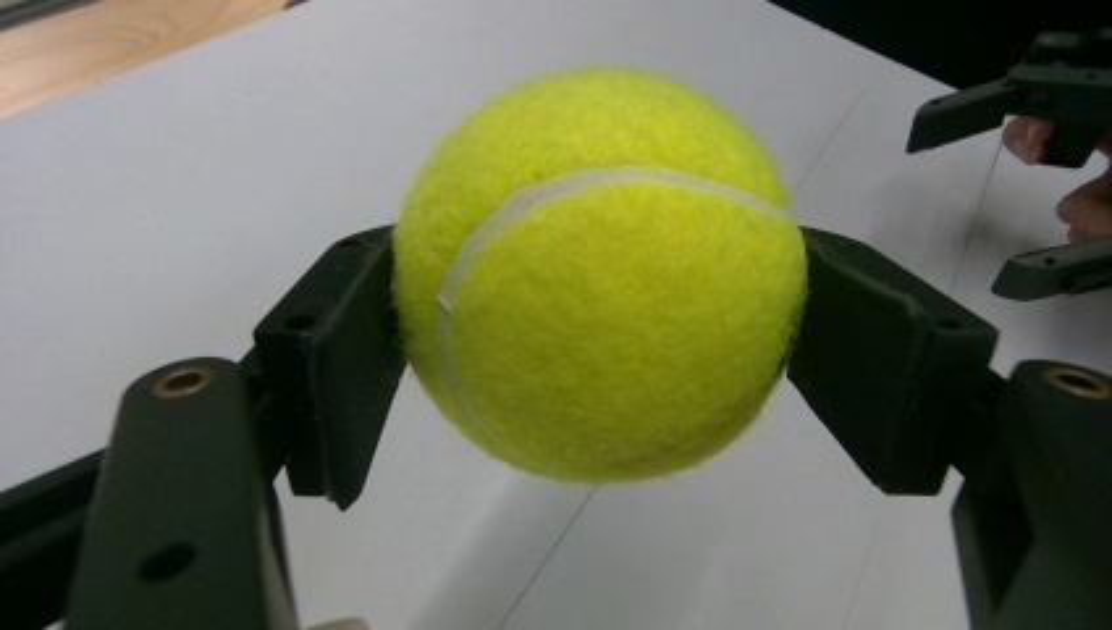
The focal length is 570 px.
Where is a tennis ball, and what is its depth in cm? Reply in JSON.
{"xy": [599, 271], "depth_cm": 7.7}
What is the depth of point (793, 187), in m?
0.322
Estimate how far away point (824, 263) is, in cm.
9.5
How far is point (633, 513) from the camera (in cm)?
19.8
